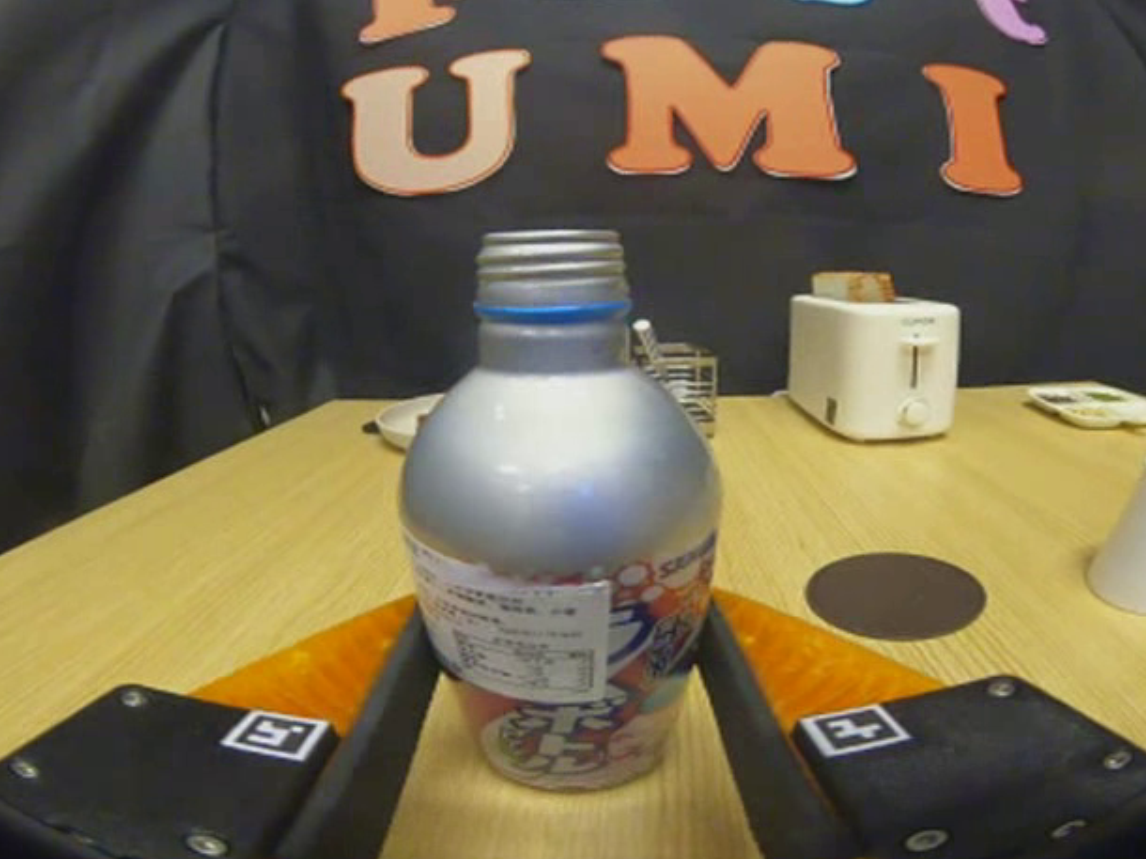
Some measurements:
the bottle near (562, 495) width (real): 5.8 centimetres
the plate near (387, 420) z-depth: 60.7 centimetres
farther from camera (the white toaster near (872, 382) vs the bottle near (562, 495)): the white toaster
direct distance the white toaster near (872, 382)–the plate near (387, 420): 46.4 centimetres
